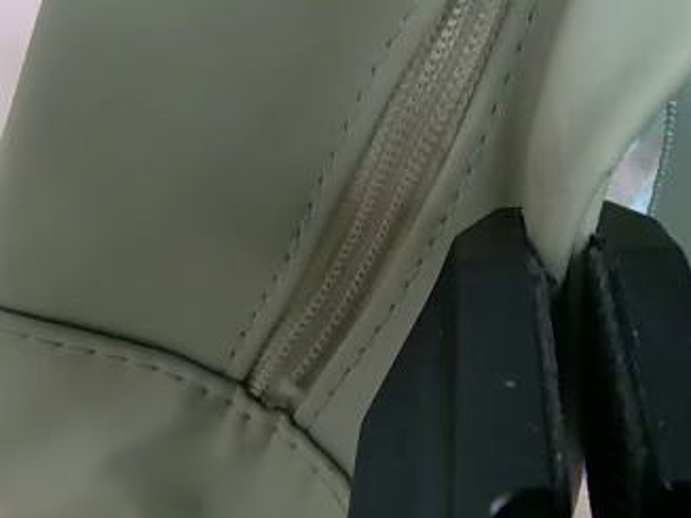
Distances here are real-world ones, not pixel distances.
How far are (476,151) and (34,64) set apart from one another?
5.7 cm

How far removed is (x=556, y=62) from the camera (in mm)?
90

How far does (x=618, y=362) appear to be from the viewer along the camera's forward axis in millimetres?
65

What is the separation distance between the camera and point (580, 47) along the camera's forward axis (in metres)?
0.089

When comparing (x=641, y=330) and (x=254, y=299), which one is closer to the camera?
(x=641, y=330)

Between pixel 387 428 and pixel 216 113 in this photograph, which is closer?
pixel 387 428

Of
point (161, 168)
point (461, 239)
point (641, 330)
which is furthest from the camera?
point (161, 168)

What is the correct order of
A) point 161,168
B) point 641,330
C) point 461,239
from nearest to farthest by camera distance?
point 641,330
point 461,239
point 161,168

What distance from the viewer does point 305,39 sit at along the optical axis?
10.1 cm

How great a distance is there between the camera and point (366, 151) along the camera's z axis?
102mm

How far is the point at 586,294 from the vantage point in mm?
77

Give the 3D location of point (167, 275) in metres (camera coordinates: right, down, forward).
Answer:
(-0.023, 0.002, 0.114)

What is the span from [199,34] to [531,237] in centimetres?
4.8

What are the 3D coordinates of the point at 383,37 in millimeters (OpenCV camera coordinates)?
(5, -27, 99)

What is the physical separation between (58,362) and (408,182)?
0.056 metres

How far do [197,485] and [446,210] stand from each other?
55 millimetres

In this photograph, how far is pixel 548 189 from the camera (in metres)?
0.087

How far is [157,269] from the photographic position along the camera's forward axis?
11.5cm

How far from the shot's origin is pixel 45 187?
0.373 feet

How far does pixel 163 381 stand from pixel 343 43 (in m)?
0.052

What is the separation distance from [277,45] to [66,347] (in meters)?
0.052

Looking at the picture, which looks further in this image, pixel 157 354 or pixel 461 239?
pixel 157 354

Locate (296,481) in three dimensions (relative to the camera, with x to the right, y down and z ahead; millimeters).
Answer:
(-6, 29, 114)
